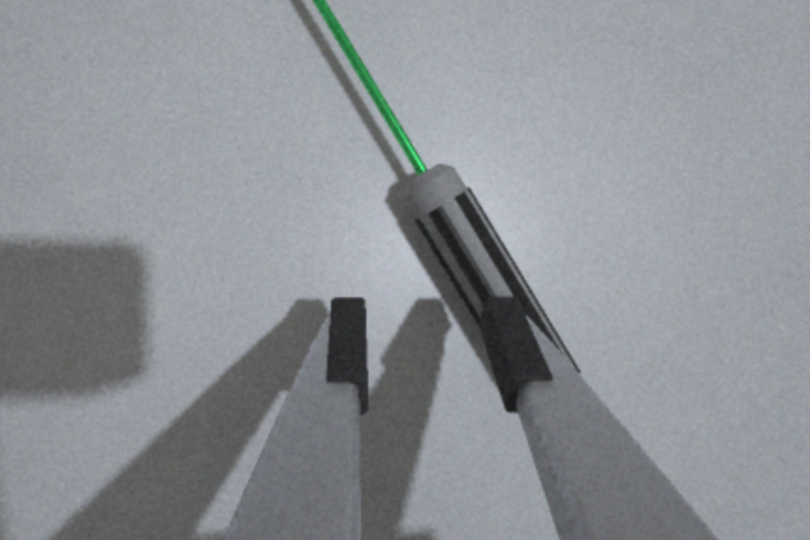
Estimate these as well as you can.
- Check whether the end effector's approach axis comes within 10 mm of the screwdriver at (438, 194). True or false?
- false
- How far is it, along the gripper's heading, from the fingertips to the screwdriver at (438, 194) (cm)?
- Approx. 2.2 cm.
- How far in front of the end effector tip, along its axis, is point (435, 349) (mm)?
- Looks like 11 mm.
